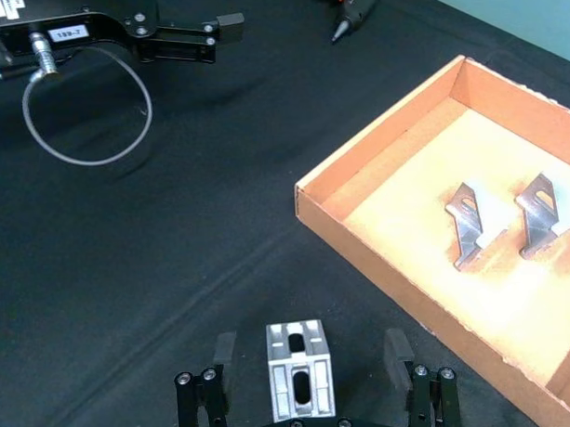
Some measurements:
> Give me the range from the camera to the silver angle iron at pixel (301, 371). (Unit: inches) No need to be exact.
8 in
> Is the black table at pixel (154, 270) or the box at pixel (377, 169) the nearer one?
the black table
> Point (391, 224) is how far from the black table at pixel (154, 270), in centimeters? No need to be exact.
17 cm
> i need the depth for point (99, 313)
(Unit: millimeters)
238 mm
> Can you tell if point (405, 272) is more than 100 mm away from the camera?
yes
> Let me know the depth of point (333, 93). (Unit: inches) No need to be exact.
14 in
